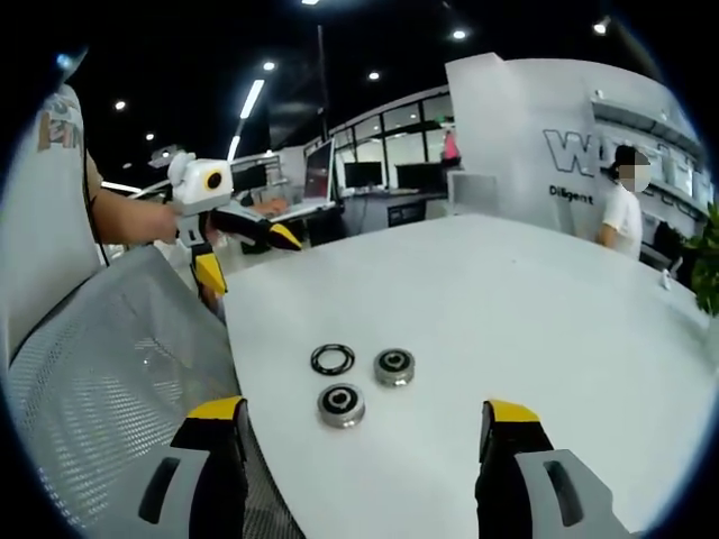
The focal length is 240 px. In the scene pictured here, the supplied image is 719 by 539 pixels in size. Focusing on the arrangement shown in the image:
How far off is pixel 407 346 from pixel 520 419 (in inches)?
8.16

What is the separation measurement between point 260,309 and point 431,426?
0.332 m

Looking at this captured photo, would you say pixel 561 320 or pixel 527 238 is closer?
pixel 561 320

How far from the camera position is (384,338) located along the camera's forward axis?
0.971 ft

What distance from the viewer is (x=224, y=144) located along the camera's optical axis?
3274 mm

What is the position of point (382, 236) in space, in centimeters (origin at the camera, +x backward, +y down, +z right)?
(-76.1, -15.7, 6.5)

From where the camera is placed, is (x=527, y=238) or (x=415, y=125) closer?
(x=527, y=238)

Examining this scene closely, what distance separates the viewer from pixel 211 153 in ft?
11.018

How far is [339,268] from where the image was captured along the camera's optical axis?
1.733 ft

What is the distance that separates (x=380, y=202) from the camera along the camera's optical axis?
2.094m

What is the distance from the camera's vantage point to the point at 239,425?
8.0 cm

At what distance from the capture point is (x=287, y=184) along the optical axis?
149.87 inches

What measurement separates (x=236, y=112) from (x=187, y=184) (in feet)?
12.442

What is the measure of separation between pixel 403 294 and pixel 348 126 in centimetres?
450.6

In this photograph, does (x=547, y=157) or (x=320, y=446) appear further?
(x=547, y=157)

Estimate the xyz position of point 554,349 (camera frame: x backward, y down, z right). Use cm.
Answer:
(-22.5, 8.4, 24.8)

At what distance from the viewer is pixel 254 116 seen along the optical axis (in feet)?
9.084

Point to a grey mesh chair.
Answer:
(102, 372)
